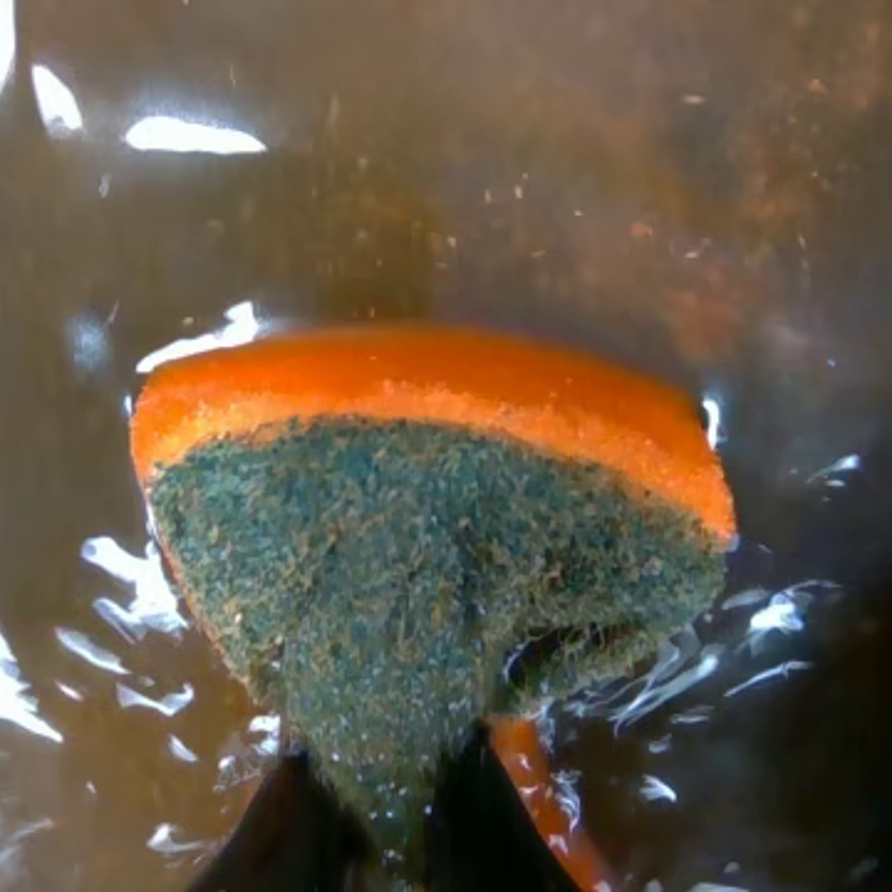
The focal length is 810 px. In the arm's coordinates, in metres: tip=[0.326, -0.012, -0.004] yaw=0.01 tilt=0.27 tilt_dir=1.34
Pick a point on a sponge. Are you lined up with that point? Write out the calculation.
Sponge: pixel (437, 491)
Where the gripper would land: (386, 732)
Offset right in the picture ≈ 0.003 m
Offset up in the picture ≈ 0.034 m
Picture right, in the arm's axes = (cos(yaw), sin(yaw)) = (cos(0.01), sin(0.01)) = (1.000, 0.010)
Picture up, in the arm's axes = (-sin(yaw), cos(yaw)) = (-0.010, 1.000)
Move = offset right × picture right + offset up × picture up = 0.003 × (1.000, 0.010) + 0.034 × (-0.010, 1.000) = (0.003, 0.034) m
Target = tip + move = (0.326, -0.012) + (0.003, 0.034) = (0.329, 0.022) m
Length of the move = √(0.003² + 0.034²) = 0.034 m
Lined up (within 0.02 m)? 0.034 ≥ 0.02, so no
